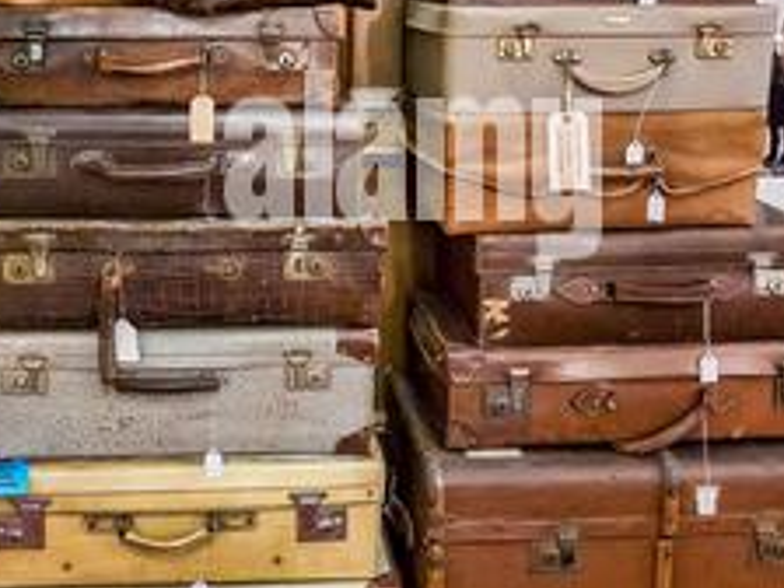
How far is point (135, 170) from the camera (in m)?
2.128
